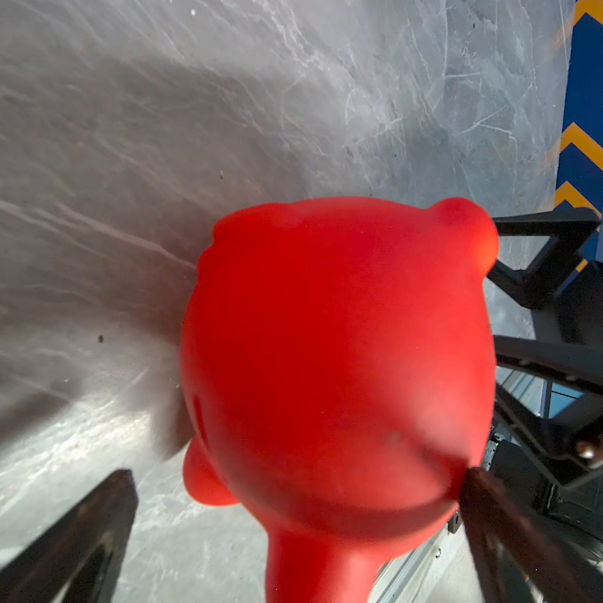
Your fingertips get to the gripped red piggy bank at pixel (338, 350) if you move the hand 9 millimeters right, 42 millimeters up and 2 millimeters forward.
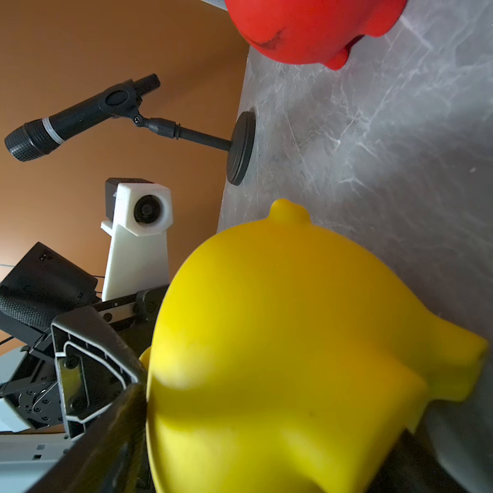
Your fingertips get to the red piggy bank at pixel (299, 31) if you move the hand 27 millimeters right, 117 millimeters up and 126 millimeters forward.
